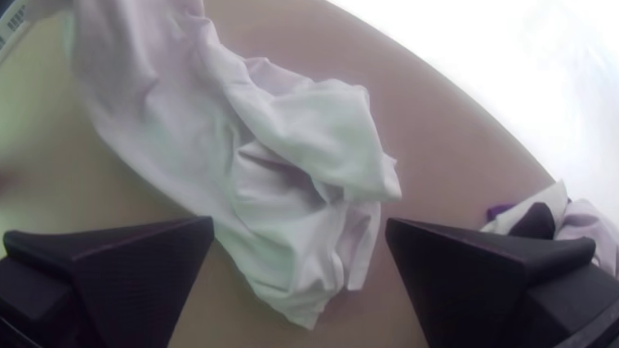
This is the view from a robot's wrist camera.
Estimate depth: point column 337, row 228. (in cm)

~21.7 centimeters

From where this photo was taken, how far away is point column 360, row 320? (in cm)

~26.7 centimeters

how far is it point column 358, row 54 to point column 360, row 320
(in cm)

~32.2 centimeters

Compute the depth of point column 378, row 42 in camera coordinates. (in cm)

~34.9 centimeters

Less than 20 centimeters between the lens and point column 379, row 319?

No

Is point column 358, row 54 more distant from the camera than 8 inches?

Yes

